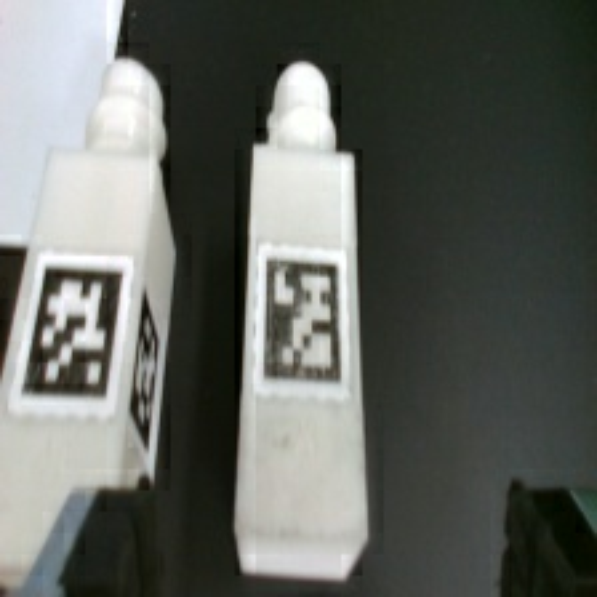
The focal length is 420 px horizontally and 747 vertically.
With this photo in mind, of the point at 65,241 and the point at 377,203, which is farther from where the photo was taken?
the point at 377,203

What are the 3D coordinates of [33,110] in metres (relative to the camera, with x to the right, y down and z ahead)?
(-0.102, -0.039, 0.159)

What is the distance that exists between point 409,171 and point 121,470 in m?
0.12

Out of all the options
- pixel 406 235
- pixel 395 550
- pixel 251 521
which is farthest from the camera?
pixel 406 235

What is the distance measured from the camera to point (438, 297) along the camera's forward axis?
0.15 m

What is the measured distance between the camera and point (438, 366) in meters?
0.14

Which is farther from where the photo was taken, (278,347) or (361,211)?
(361,211)

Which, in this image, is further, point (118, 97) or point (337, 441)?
point (118, 97)

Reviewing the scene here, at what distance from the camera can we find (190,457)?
128 mm

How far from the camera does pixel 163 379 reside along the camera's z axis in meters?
0.13

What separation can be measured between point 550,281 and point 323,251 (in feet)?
0.31

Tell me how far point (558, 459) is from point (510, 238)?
49 mm

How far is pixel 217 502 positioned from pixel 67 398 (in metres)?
0.04

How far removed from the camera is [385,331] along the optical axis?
5.75 inches

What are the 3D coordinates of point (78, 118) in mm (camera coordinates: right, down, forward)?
(-85, -37, 160)

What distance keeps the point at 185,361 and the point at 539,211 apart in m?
0.14

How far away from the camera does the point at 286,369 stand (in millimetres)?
106

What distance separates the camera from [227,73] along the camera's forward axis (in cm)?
17.3

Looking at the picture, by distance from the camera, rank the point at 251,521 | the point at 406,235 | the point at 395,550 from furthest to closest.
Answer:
the point at 406,235 → the point at 395,550 → the point at 251,521

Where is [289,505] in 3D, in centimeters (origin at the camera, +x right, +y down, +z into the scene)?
(-0.3, 2.7, 9.7)

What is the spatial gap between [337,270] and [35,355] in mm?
76

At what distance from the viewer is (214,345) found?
13.9cm

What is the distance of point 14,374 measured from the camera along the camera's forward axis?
0.331 feet
